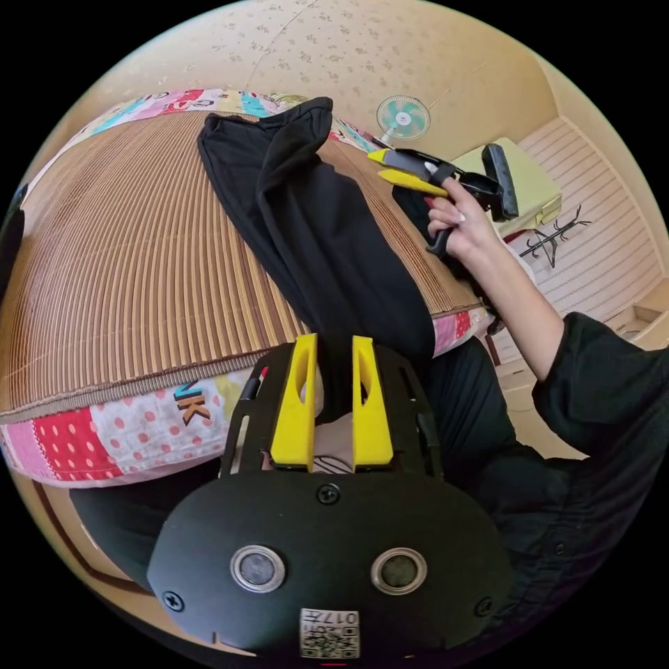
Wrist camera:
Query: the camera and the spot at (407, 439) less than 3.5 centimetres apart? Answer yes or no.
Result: no
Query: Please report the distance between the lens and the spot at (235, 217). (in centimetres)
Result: 17.6 centimetres
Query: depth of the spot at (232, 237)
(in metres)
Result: 0.172 metres
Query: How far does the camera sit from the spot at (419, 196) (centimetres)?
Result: 42.9 centimetres
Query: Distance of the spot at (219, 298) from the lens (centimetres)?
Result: 14.6 centimetres
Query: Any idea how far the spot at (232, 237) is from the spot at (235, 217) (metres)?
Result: 0.028 metres
